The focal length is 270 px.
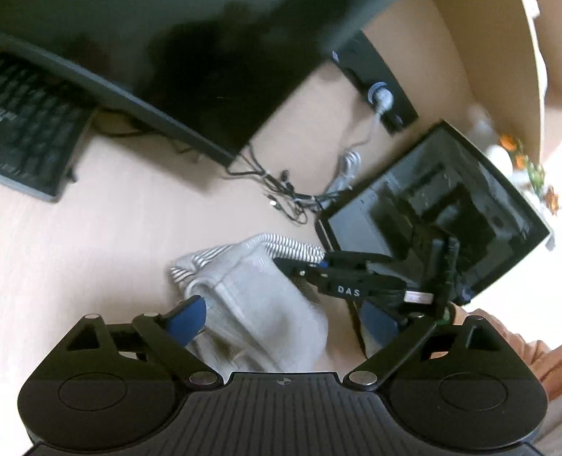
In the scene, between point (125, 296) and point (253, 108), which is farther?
point (253, 108)

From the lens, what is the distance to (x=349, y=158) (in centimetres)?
60.6

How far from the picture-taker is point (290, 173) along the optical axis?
0.630 metres

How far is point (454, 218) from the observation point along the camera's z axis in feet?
1.511

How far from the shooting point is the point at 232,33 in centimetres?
21.6

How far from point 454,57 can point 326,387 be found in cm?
73.3

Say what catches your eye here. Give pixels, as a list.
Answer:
- orange-brown sleeve (536, 350)

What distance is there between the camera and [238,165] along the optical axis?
54.5cm

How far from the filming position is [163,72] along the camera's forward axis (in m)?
0.221

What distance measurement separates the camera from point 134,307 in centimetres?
21.3

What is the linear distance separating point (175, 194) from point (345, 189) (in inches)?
17.45

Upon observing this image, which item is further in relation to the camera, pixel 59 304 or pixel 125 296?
pixel 125 296

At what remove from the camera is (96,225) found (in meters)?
0.228

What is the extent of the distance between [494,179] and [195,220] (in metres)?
0.563

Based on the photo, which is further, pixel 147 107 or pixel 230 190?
pixel 230 190

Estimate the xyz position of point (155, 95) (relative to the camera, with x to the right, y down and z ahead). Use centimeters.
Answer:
(-12.9, -13.8, 23.5)

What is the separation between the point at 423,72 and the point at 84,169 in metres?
0.664

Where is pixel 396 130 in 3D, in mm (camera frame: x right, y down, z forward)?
(279, -238, 582)
